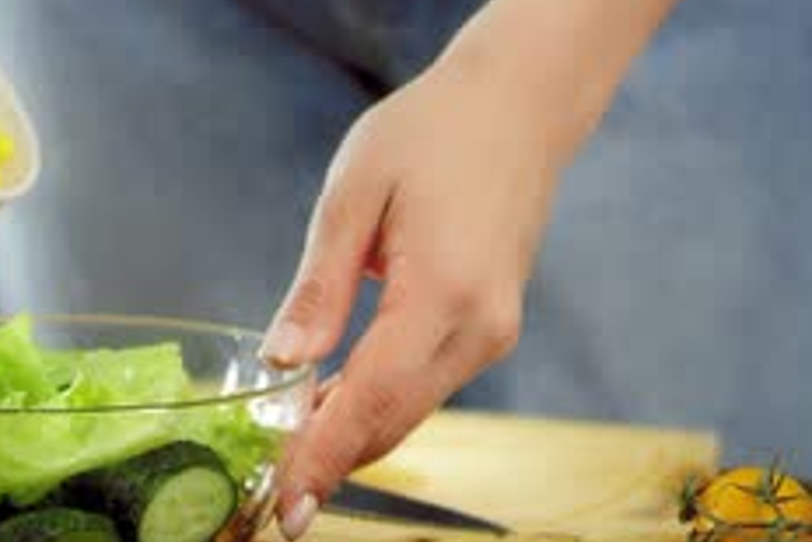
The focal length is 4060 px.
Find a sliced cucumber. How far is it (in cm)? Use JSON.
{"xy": [166, 505], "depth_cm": 130.7}
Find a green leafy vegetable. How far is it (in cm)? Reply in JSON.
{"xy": [57, 417], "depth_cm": 130.0}
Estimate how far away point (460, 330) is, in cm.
137.5
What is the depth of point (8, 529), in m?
1.305
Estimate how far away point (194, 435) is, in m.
1.313
